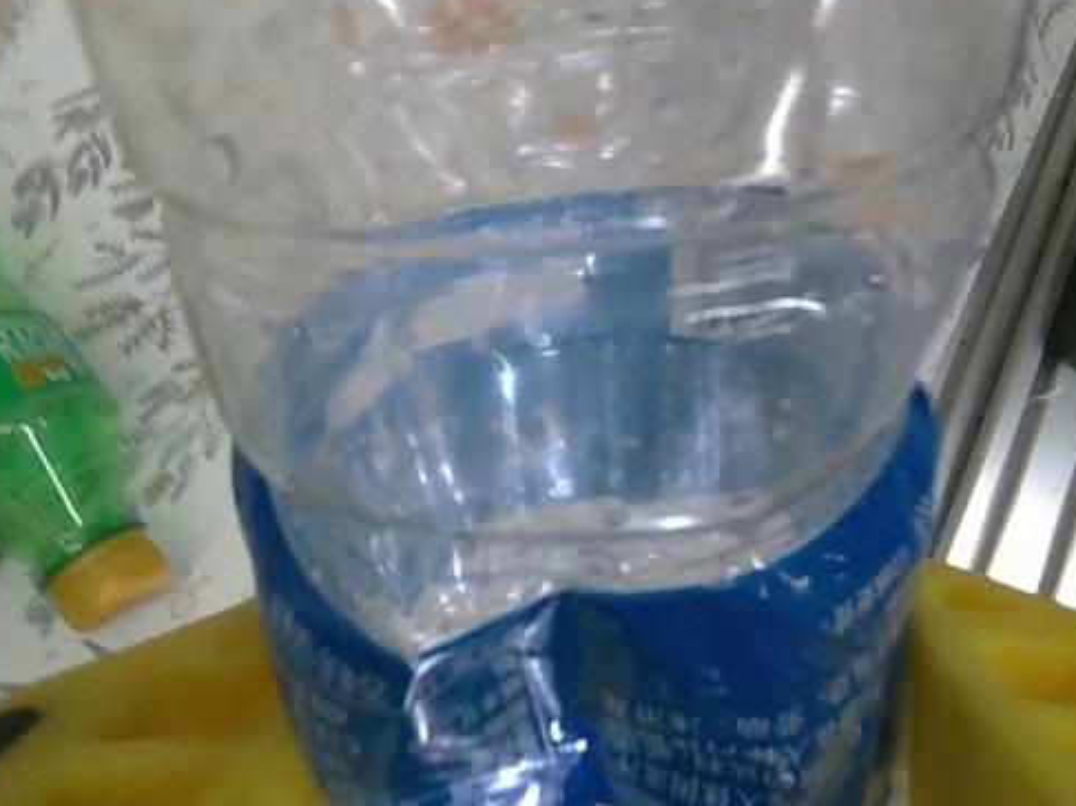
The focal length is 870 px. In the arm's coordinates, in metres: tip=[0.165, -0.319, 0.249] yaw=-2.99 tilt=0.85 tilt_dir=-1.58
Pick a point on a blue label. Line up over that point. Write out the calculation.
Blue label: pixel (714, 703)
Going straight down, the gripper lands at: (637, 609)
Offset right in the picture ≈ -0.006 m (measured in the arm's xy plane; from this camera angle, the point appears right of the landing spot)
Offset up in the picture ≈ -0.006 m
Picture right, in the arm's axes = (cos(yaw), sin(yaw)) = (cos(-2.99), sin(-2.99)) = (-0.989, -0.151)
Picture up, in the arm's axes = (-sin(yaw), cos(yaw)) = (0.151, -0.989)
Move = offset right × picture right + offset up × picture up = -0.006 × (-0.989, -0.151) + (-0.006) × (0.151, -0.989) = (0.005, 0.007) m
Goal = tip + move = (0.165, -0.319) + (0.005, 0.007) = (0.170, -0.312) m
Distance to move = √(0.005² + 0.007²) = 0.009 m
Lined up to begin with (within 0.02 m)? 0.009 < 0.02, so yes
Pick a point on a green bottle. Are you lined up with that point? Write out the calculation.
Green bottle: pixel (16, 437)
Going straight down, the gripper lands at: (637, 609)
Offset right in the picture ≈ -0.150 m
Offset up in the picture ≈ 0.052 m
Picture right, in the arm's axes = (cos(yaw), sin(yaw)) = (cos(-2.99), sin(-2.99)) = (-0.989, -0.151)
Picture up, in the arm's axes = (-sin(yaw), cos(yaw)) = (0.151, -0.989)
Move = offset right × picture right + offset up × picture up = -0.150 × (-0.989, -0.151) + 0.052 × (0.151, -0.989) = (0.156, -0.029) m
Goal = tip + move = (0.165, -0.319) + (0.156, -0.029) = (0.321, -0.348) m
Distance to move = √(0.156² + (-0.029)²) = 0.159 m
Lined up (within 0.02 m)? 0.159 ≥ 0.02, so no
